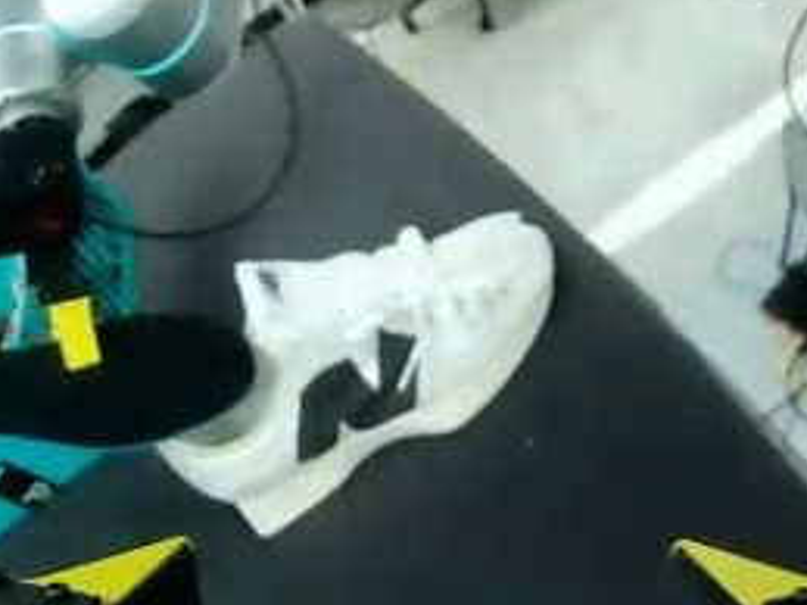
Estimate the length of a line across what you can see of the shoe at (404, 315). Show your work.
Real span ≈ 28.5 cm
Edge pixels: (162, 454), (543, 236)
Span in pixels = √((543 − 162)² + (454 − 236)²) = 439 px
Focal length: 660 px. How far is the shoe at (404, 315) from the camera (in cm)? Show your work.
Distance from the camera = focal length × real span ÷ span in pixels = 660 × 28.5 ÷ 439 = 42.8 cm
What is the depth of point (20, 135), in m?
0.384
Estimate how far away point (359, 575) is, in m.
0.389
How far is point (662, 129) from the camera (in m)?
1.584
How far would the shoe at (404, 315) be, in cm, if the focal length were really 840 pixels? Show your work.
Distance from the camera = focal length × real span ÷ span in pixels = 840 × 28.5 ÷ 439 = 54.5 cm
